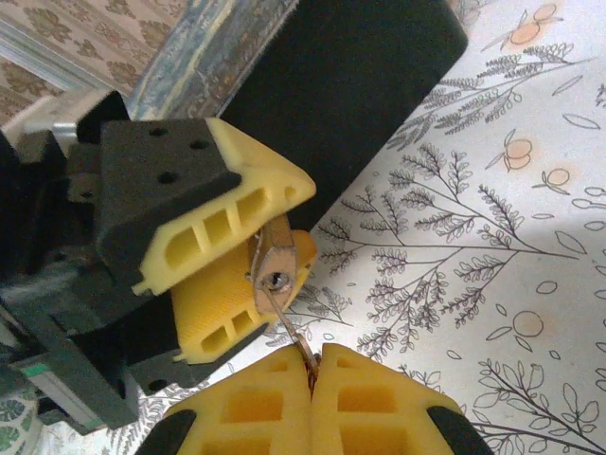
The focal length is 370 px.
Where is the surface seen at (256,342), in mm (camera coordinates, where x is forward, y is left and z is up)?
(212, 28, -66)

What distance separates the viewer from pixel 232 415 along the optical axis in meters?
0.071

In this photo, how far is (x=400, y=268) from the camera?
0.544 ft

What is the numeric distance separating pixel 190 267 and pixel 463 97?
0.150 metres

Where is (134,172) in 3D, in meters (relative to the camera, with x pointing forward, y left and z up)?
(0.098, 0.045, 0.015)

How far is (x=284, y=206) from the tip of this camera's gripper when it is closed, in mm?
50

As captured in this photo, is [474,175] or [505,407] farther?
[474,175]

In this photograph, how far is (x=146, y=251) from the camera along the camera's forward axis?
0.090m

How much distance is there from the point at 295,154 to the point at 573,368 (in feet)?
0.448

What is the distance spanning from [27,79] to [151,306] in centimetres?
78.6

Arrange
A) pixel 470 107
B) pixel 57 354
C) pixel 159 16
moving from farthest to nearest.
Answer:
pixel 159 16 > pixel 470 107 > pixel 57 354

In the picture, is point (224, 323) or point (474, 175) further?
point (474, 175)

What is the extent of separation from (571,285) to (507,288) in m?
0.019

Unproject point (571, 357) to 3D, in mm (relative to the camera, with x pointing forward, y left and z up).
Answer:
(113, -82, -40)

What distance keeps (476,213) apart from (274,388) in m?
0.116

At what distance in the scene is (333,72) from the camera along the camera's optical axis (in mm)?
165

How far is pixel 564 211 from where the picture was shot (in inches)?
5.07

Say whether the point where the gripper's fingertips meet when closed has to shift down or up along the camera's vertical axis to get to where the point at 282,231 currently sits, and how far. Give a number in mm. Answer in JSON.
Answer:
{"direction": "up", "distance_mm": 34}

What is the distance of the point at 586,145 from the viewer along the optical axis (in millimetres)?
132

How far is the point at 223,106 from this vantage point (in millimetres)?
155

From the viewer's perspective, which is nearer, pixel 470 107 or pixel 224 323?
pixel 224 323

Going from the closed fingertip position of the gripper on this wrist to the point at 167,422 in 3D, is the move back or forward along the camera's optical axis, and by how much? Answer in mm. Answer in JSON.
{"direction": "back", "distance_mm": 31}

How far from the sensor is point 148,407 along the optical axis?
0.265 meters

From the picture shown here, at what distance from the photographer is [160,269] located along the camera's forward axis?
95 millimetres

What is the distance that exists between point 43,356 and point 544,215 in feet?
0.527

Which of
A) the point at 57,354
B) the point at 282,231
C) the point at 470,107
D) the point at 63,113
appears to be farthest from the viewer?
the point at 470,107

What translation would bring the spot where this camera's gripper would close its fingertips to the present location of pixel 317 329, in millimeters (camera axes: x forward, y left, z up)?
(92, -5, -16)
